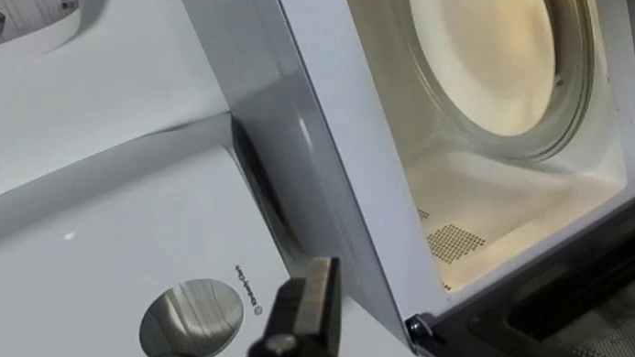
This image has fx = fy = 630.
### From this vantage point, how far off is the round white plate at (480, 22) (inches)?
20.2

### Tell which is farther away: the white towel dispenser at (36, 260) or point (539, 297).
white towel dispenser at (36, 260)

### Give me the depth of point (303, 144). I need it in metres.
0.412

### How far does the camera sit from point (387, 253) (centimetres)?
38.9

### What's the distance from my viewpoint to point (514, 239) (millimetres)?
454

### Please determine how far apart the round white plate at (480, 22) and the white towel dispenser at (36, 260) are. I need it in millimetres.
389

